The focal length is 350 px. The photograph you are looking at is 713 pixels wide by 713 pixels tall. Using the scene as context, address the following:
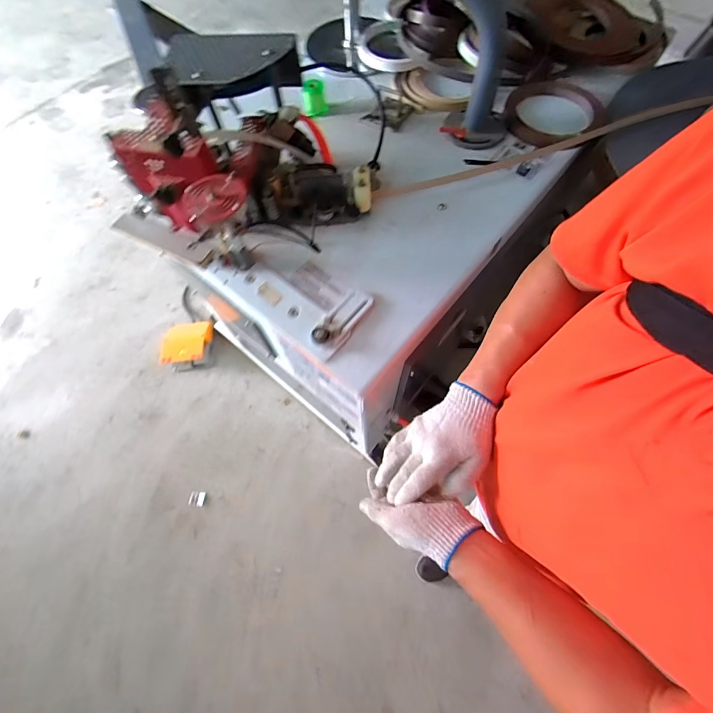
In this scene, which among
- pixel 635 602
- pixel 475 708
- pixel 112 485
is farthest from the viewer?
pixel 112 485

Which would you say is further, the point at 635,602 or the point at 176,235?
the point at 176,235

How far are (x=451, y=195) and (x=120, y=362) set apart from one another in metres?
1.592

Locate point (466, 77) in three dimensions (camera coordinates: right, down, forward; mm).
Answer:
(297, -753, 959)

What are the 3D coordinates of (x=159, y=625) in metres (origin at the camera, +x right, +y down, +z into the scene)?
(-0.671, 0.917, 1.210)

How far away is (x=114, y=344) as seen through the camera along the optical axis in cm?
168.1

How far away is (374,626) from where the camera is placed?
124.2 cm

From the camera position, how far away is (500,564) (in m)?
0.390

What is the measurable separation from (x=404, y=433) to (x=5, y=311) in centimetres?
219.9

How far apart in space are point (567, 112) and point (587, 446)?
1032mm

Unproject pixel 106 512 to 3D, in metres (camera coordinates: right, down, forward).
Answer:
(-0.940, 0.588, 1.336)

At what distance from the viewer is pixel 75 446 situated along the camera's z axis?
1.451m

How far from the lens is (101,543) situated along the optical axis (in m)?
1.299

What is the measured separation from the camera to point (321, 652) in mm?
1206

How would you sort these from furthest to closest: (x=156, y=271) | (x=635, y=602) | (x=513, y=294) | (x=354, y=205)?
1. (x=156, y=271)
2. (x=354, y=205)
3. (x=513, y=294)
4. (x=635, y=602)

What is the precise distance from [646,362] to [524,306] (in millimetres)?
227

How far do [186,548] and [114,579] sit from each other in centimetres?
26.2

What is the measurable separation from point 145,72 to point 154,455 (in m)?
1.426

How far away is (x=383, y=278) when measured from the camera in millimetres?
753

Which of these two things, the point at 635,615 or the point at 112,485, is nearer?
the point at 635,615

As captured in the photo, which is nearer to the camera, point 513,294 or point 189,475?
point 513,294

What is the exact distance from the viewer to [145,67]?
1311 millimetres

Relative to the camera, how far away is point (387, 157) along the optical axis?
85.9 centimetres
